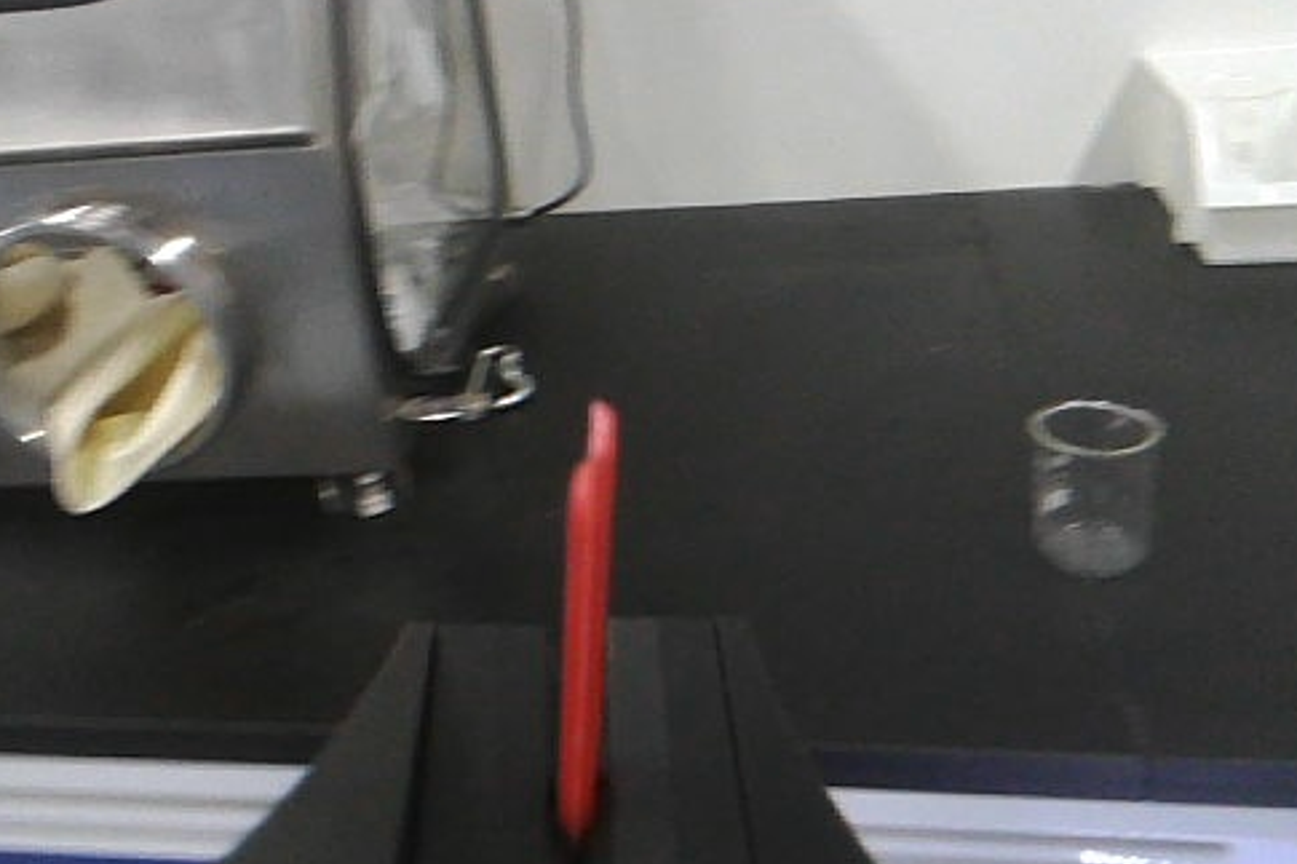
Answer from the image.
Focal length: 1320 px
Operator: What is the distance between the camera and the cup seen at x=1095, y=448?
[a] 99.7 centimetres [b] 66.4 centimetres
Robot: b
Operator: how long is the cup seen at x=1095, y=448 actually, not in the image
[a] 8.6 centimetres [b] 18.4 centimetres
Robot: a
